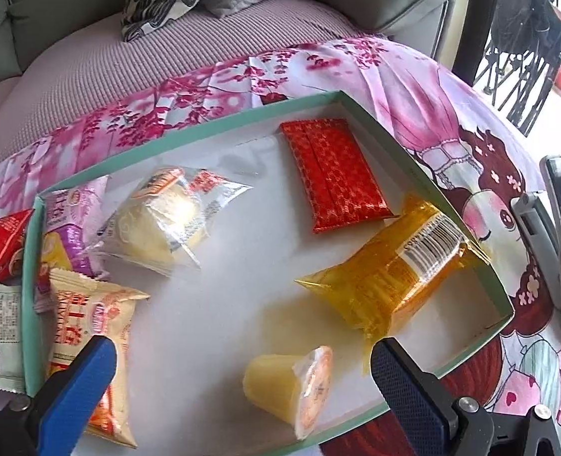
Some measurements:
How far away from the viewer does the red foil packet at (336, 173) sit in cm? Don't guess: give "skip" if it isn't shown.
22.4
What depth does the camera see the yellow jelly cup at in cm? Don't guess: give "skip" if it isn't shown.
12.2
